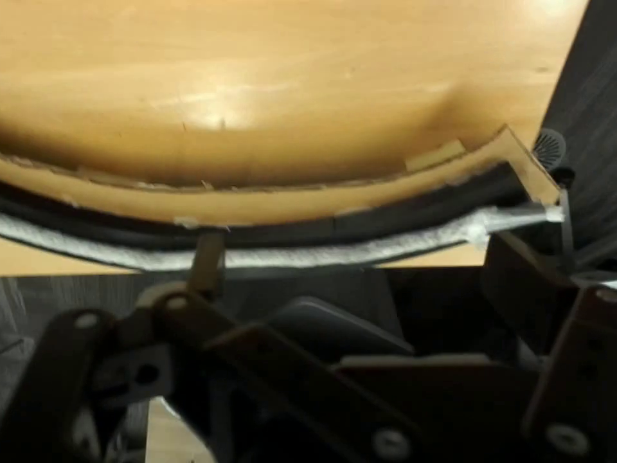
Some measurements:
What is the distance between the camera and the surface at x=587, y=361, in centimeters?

9.0 cm

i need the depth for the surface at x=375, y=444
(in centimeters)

6.8 cm

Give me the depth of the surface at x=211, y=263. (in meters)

0.131 m

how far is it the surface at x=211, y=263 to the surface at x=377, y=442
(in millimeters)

76 mm

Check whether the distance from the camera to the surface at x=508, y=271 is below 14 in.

yes

